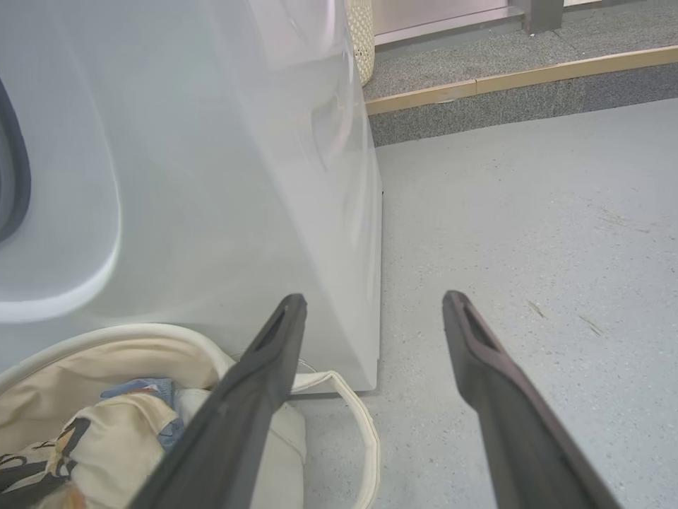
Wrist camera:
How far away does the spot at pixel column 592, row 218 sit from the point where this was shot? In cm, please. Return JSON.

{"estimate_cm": 55.6}

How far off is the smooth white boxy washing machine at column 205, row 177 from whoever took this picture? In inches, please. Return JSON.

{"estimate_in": 8.2}

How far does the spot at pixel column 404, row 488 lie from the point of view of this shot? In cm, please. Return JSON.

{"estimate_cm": 36.4}

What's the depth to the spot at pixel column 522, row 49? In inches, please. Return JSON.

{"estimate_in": 31.2}

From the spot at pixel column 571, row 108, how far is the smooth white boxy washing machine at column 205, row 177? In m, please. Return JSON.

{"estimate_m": 0.888}

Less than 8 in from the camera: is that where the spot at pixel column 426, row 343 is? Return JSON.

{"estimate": false}

